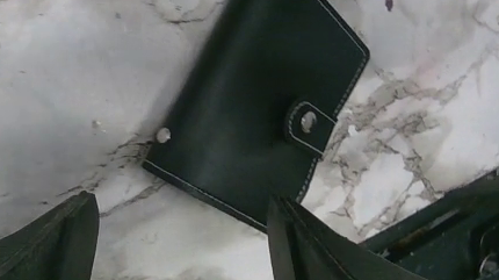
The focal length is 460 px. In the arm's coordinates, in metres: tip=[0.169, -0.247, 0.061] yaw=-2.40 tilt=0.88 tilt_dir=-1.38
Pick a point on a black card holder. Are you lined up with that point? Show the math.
Black card holder: pixel (246, 131)
Going straight down, the gripper lands at: (121, 177)
Error right in the image ≈ 0.047 m
Error up in the image ≈ 0.018 m
Image right, in the arm's axes = (cos(yaw), sin(yaw)) = (cos(-2.40), sin(-2.40)) = (-0.737, -0.675)
Image up, in the arm's axes = (-sin(yaw), cos(yaw)) = (0.675, -0.737)
Move = error right × image right + error up × image up = 0.047 × (-0.737, -0.675) + 0.018 × (0.675, -0.737) = (-0.022, -0.045) m
Goal = tip + move = (0.169, -0.247) + (-0.022, -0.045) = (0.147, -0.292) m
Distance to move = √((-0.022)² + (-0.045)²) = 0.050 m
Lined up (within 0.02 m)? 0.050 ≥ 0.02, so no
